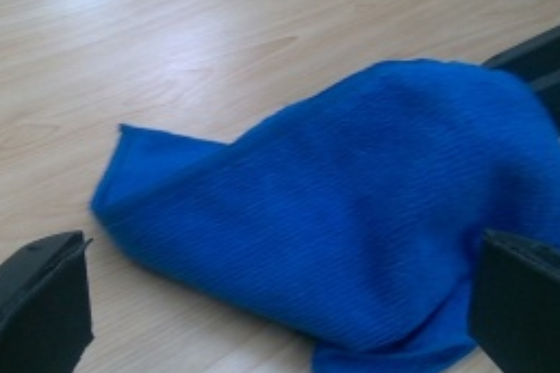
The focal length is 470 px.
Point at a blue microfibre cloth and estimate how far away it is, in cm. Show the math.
Pixel: (317, 222)
Endpoints: (228, 303), (546, 115)
Span in the image = sqrt((546 - 228)^2 + (303 - 115)^2) = 369 px
Physical span ≈ 13.5 cm
Distance from the camera = focal length * physical span / span in the image = 470 * 13.5 / 369 = 17.2 cm
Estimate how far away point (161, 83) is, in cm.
27.8
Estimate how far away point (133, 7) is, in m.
0.33
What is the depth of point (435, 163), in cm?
16.7
